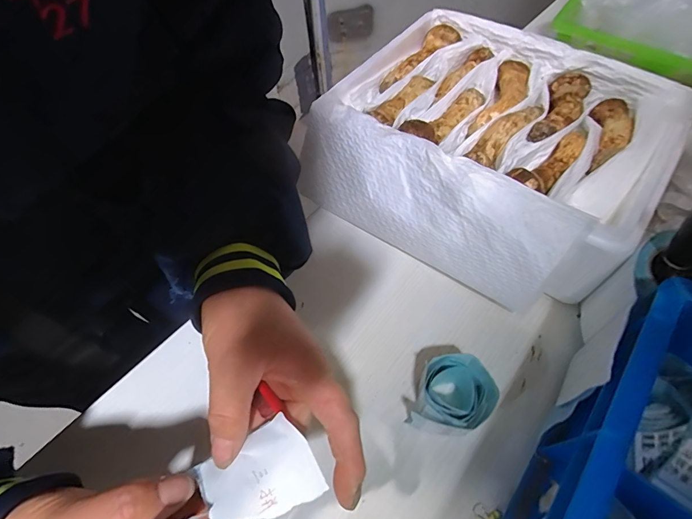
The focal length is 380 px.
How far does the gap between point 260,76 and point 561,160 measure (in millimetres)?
260

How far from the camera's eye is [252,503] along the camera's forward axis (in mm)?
199

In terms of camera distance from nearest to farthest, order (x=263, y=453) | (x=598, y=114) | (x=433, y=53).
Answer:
1. (x=263, y=453)
2. (x=598, y=114)
3. (x=433, y=53)

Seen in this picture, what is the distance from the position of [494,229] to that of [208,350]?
217 mm

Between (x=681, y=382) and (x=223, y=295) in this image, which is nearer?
(x=223, y=295)

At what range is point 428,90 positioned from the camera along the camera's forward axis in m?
0.395

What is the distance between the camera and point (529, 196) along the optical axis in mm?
283

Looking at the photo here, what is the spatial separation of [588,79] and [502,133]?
138mm

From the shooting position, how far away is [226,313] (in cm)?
21.1

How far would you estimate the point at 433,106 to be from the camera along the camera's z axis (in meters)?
0.394

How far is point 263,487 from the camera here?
204mm

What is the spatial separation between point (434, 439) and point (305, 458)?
12.1 centimetres

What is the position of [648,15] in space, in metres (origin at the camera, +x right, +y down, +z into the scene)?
(0.307, -0.247, 0.382)

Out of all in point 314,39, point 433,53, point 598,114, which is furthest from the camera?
point 314,39

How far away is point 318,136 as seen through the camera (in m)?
0.373

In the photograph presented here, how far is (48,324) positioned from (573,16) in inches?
25.99

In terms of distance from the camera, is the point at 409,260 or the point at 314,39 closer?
the point at 409,260

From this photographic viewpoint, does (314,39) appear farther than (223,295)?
Yes

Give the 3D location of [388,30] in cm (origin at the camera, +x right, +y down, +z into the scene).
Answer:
(15.8, -84.7, 140.3)

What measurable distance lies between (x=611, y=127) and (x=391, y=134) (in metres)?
0.208

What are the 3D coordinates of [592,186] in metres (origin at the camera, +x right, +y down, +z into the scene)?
(0.207, -0.061, 0.317)

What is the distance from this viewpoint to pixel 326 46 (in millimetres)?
1517

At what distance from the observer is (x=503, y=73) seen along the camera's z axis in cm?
41.7
